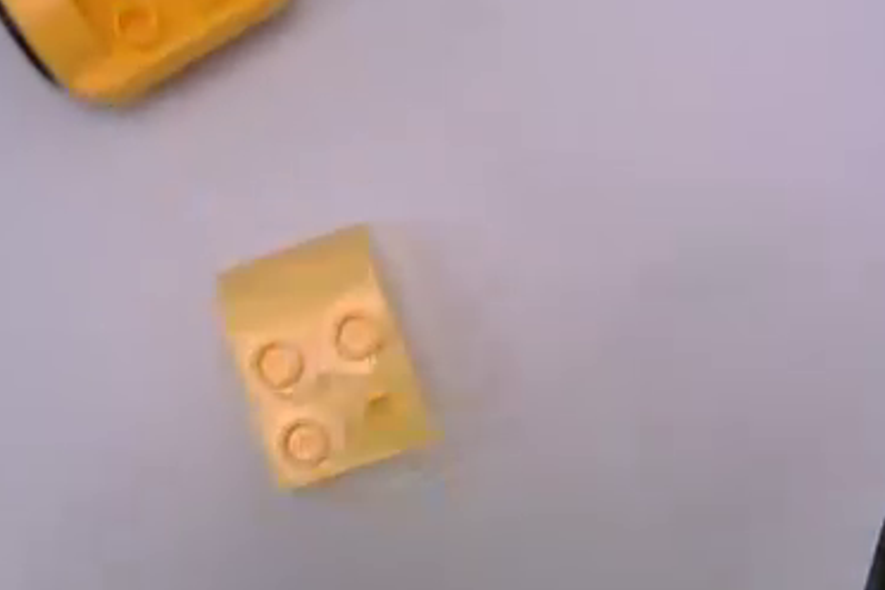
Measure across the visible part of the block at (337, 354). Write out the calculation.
Real span ≈ 3.0 cm
Endpoints: (246, 385), (402, 333)
Span in pixels = sqrt((402 - 246)^2 + (385 - 333)^2) = 164 px
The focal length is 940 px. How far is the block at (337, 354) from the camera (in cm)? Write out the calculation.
Distance = focal length * real span / span in pixels = 940 * 3.0 / 164 = 17.2 cm
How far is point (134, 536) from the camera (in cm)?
18.9
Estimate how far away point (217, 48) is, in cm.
20.6
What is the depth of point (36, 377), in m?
0.20
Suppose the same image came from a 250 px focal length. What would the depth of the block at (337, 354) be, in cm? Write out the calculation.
Distance = focal length * real span / span in pixels = 250 * 3.0 / 164 = 4.6 cm
